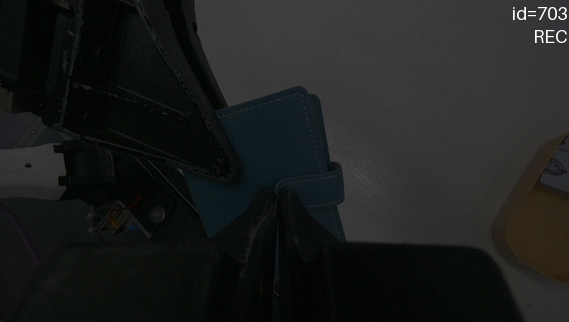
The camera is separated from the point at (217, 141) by 13 cm.
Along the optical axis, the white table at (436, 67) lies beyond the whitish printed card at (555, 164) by 9 cm.
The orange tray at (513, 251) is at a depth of 35 cm.
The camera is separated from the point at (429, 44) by 45 cm.
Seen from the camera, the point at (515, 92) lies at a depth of 41 cm.
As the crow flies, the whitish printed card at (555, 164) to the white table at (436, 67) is 20 cm.
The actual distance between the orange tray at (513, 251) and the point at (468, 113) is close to 19 cm.
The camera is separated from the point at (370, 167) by 44 cm.
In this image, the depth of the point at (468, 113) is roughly 42 cm.
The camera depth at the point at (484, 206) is 40 cm.
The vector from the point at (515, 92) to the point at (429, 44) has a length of 14 cm.
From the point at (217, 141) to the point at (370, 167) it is 35 cm.
